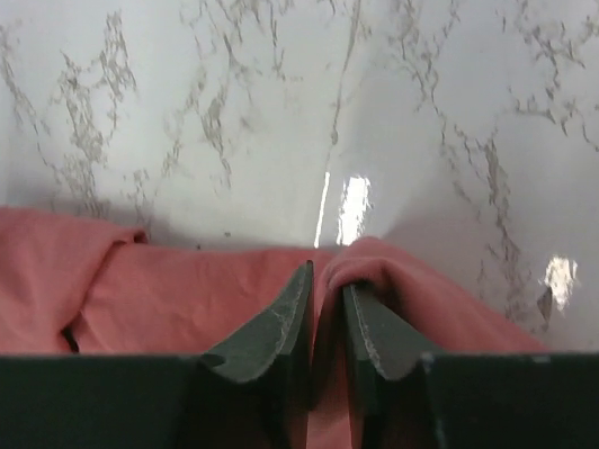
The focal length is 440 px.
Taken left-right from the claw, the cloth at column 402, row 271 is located two centimetres to the right.
